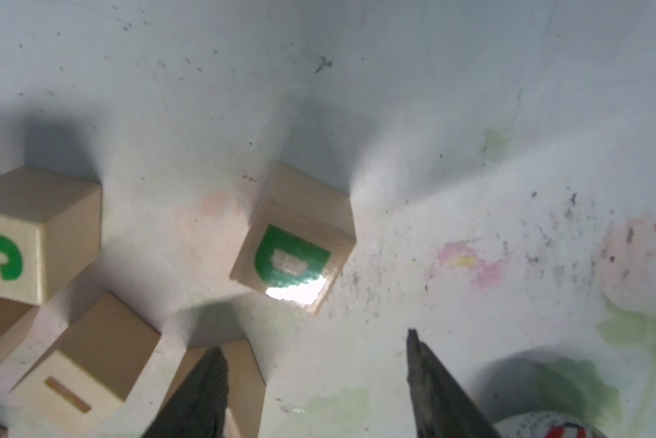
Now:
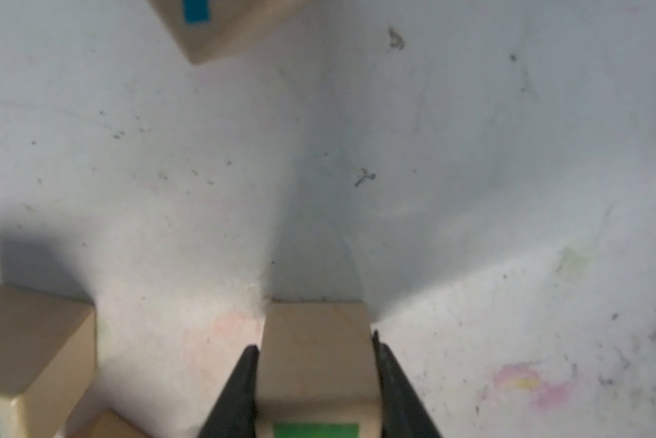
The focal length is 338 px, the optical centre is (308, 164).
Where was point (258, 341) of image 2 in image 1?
[239, 220]
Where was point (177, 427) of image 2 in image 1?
[168, 309]
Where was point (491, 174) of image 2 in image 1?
[424, 62]
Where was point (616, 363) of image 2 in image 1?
[539, 241]
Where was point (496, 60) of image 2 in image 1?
out of view
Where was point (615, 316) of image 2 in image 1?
[534, 193]
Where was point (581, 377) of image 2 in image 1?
[512, 254]
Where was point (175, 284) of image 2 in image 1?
[169, 165]
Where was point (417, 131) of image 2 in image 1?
[364, 24]
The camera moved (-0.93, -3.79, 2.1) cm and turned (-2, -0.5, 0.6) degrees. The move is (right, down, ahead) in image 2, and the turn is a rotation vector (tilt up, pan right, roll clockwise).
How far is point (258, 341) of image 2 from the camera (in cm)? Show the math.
In image 1: (239, 220)
Lens distortion: small, but non-square pixels can throw off triangulation
Depth: about 11.0 cm
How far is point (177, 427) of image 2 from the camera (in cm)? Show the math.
In image 1: (168, 309)
Lens distortion: small, but non-square pixels can throw off triangulation
Depth: about 12.6 cm
